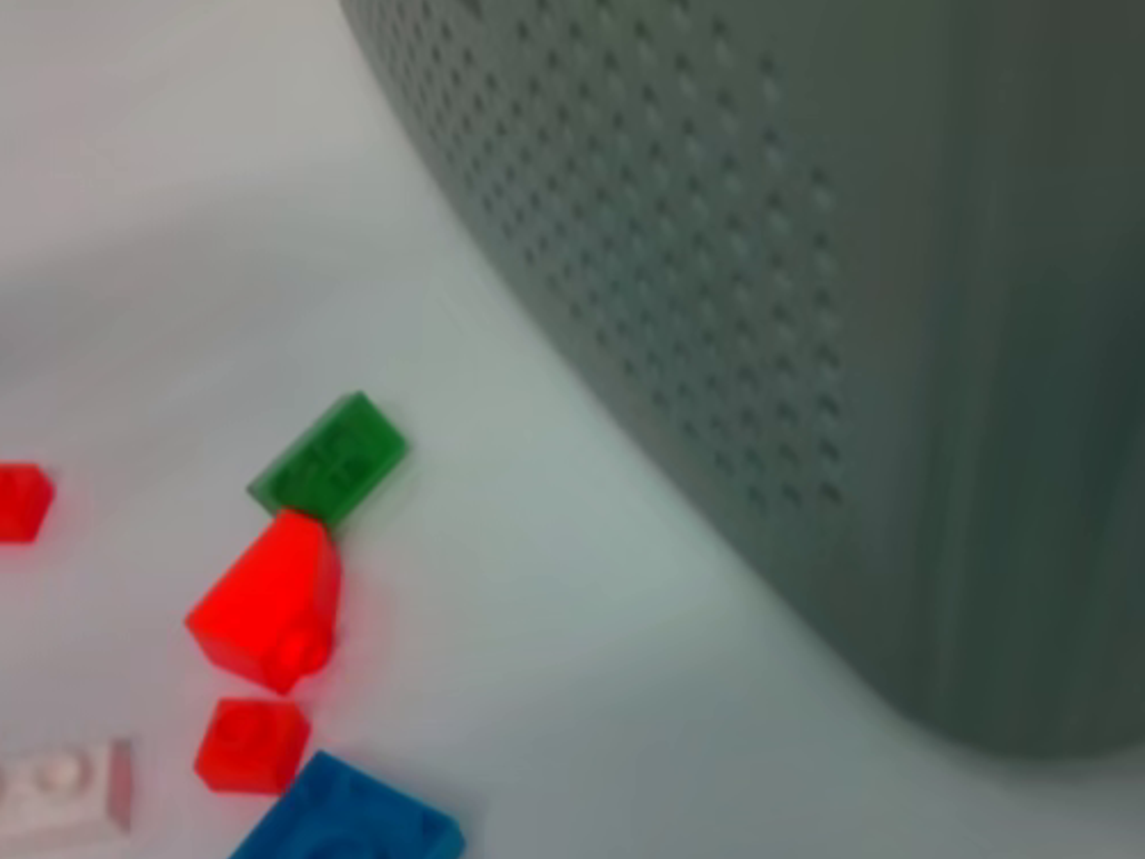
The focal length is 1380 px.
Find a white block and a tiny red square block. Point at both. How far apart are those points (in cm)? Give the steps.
White block: pixel (62, 798), depth ≈ 25.6 cm
Tiny red square block: pixel (254, 741), depth ≈ 25.7 cm
Difference in the image plane ≈ 3.6 cm
Depth difference = 25.7 - 25.6 = 0.1 cm
Straight-line distance = √(difference in the image plane² + depth difference²) = √(3.6² + 0.1²) = 3.6 cm
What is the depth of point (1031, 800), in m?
0.250
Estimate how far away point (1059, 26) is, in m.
0.124
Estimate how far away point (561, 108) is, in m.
0.229
